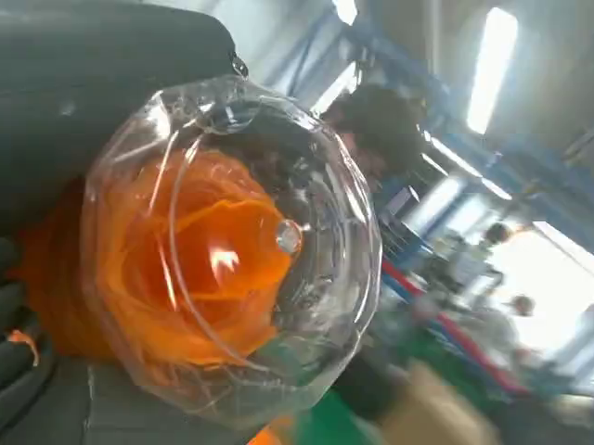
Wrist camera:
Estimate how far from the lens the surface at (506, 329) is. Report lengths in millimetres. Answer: The surface at (506, 329) is at a depth of 3054 mm.
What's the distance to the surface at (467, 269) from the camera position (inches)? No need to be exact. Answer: In camera coordinates, the surface at (467, 269) has a depth of 119 in.
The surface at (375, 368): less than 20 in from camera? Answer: Nope.
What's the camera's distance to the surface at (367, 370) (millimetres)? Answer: Along the camera's viewing axis, the surface at (367, 370) is 787 mm out.
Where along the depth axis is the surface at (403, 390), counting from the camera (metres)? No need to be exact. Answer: Along the camera's viewing axis, the surface at (403, 390) is 0.79 m out.
